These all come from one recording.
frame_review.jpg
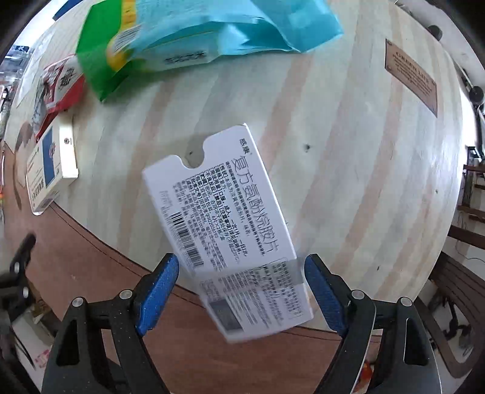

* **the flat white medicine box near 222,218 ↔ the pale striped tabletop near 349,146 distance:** 3 in.
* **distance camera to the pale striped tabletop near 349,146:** 4 in.
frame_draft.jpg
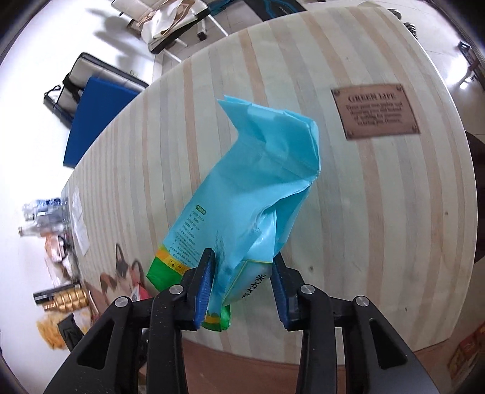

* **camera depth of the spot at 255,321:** 6 in.
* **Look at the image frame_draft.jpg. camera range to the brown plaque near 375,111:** 4 in.
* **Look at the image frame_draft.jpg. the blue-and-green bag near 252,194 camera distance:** 4 in.
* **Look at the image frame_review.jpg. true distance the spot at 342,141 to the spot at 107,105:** 7 in.
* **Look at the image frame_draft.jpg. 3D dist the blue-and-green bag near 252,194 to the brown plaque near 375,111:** 5 in.
